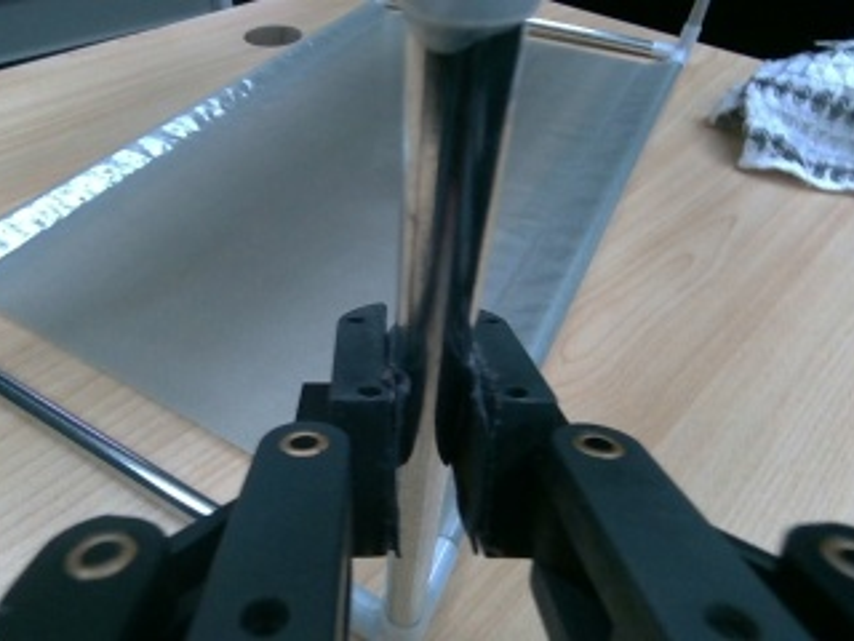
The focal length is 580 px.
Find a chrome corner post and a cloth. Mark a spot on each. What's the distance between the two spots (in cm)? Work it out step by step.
Chrome corner post: at (428, 313), depth ≈ 8.0 cm
Cloth: at (825, 110), depth ≈ 31.9 cm
Difference across the image ≈ 27.6 cm
Depth difference = 31.9 - 8.0 = 23.9 cm
Straight-line distance = sqrt(difference across the image^2 + depth difference^2) = sqrt(27.6^2 + 23.9^2) = 36.5 cm
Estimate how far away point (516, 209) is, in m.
0.309
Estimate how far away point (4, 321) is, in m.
0.250
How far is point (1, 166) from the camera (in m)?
0.341
